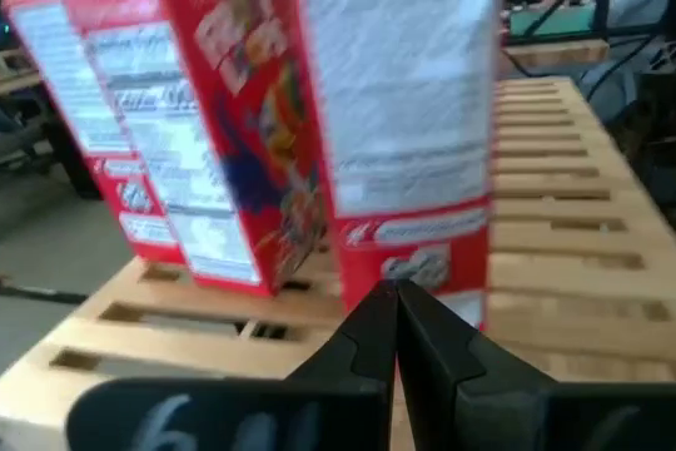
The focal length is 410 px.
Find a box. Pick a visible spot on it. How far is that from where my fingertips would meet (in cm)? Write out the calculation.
Where the fingertips would meet: at (399, 299), depth ≈ 11.0 cm
Box: at (399, 51), depth ≈ 8.6 cm
Forward = object depth - fingertip depth = 8.6 - 11.0 = -2.4 cm
Right of the fingertips ≈ -0.2 cm
Down from the fingertips ≈ -5.7 cm
Total distance = √(forward² + right² + down²) = √((-2.4)² + (-0.2)² + (-5.7)²) = 6.2 cm
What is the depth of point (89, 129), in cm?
16.3
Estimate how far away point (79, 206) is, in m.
2.870
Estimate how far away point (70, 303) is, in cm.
193.0
